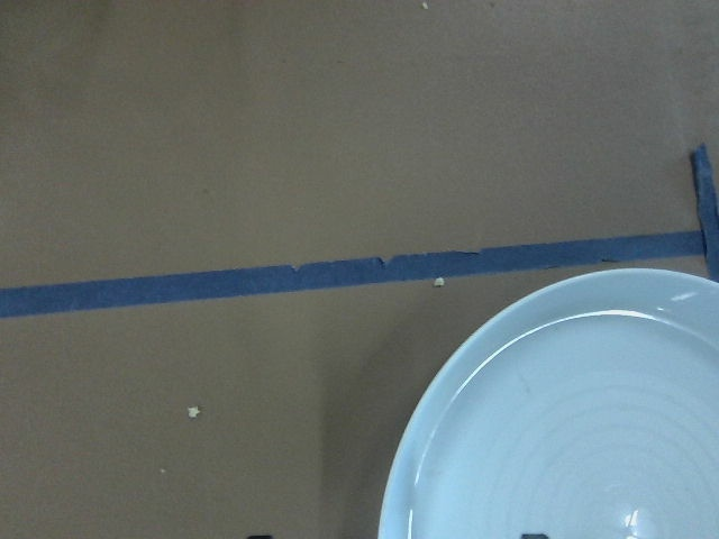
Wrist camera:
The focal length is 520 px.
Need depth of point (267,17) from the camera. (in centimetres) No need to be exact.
Point (267,17) sits about 20cm away.
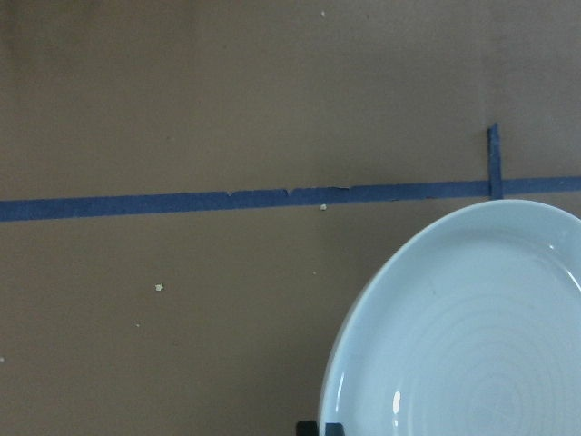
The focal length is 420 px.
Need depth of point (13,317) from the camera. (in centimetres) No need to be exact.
Point (13,317) sits about 20cm away.
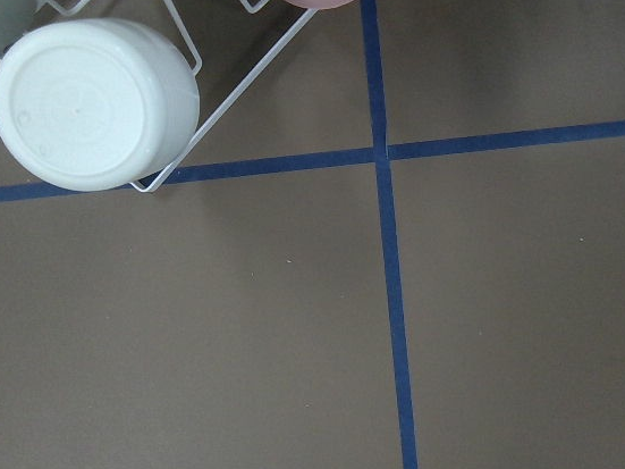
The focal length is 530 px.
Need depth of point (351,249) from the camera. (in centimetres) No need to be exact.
Point (351,249) sits about 35cm away.
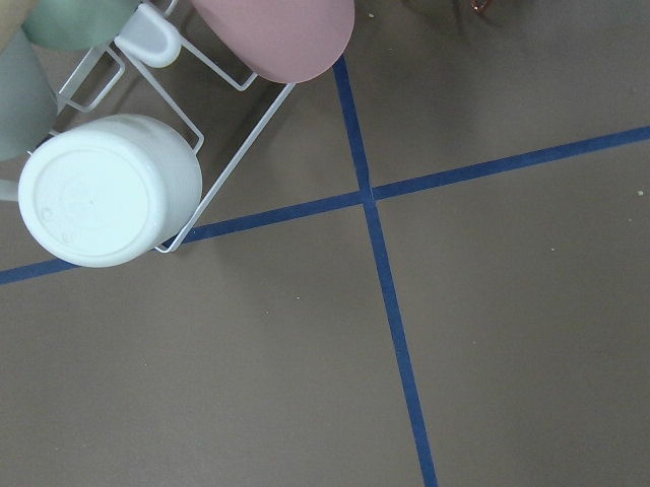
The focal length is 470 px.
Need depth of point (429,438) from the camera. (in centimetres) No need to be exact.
Point (429,438) sits about 36cm away.
